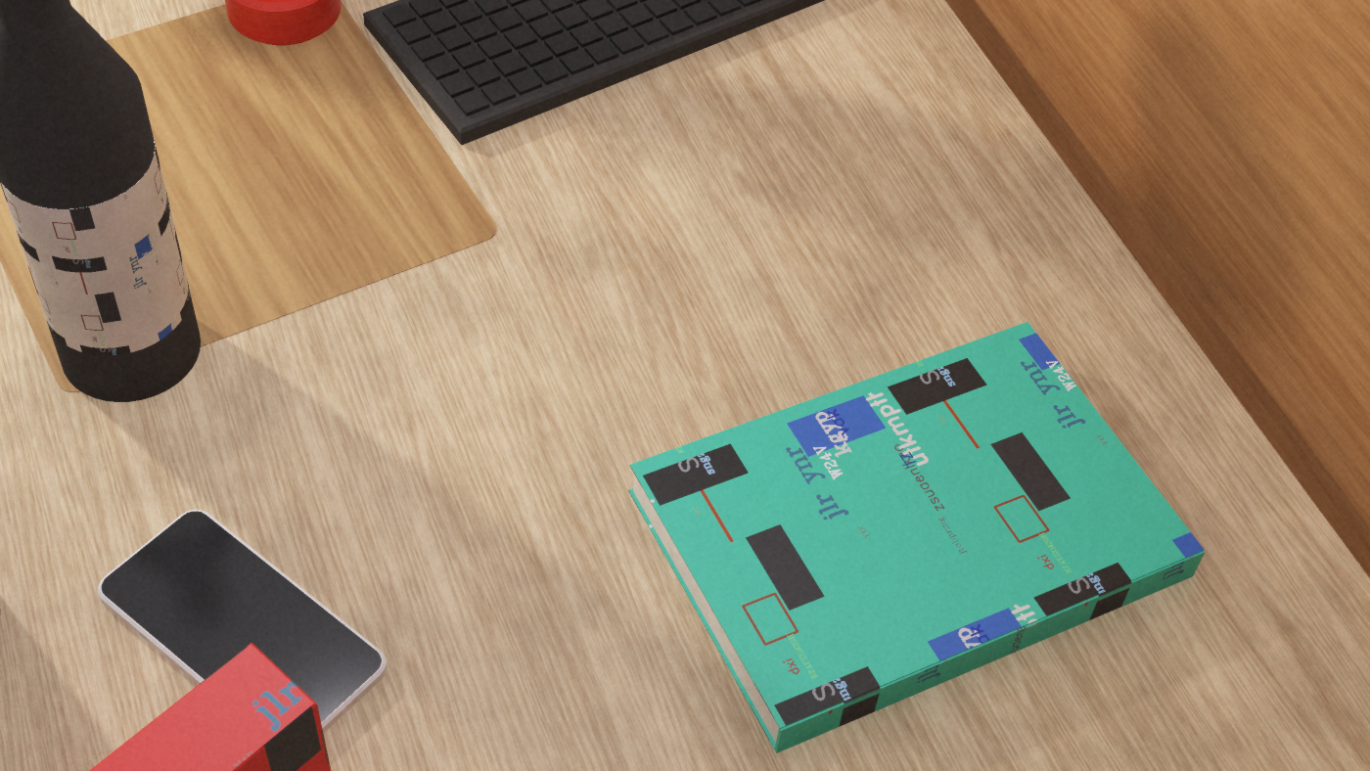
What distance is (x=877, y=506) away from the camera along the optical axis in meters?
0.95

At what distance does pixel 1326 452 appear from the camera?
40.70 inches

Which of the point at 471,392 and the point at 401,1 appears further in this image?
the point at 401,1

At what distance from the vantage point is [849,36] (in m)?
1.22

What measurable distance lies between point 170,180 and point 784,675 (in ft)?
1.62

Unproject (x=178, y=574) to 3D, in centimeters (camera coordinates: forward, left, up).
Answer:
(92.2, 25.5, -9.5)

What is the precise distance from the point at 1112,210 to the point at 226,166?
0.56 meters

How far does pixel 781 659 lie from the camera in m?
0.89

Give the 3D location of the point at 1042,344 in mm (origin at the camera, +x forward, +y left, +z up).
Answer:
(1027, -200, 23)

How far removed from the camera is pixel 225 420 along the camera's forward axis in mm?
994

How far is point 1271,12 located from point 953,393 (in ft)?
0.86

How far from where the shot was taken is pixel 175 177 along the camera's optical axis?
1105mm

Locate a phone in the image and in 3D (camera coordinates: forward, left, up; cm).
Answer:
[234, 606], at (91.2, 22.4, -11.0)

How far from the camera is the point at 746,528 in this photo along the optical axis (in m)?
0.94

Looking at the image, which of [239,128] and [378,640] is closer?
[378,640]

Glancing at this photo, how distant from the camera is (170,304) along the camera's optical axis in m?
0.97

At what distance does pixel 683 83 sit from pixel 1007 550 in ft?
1.33
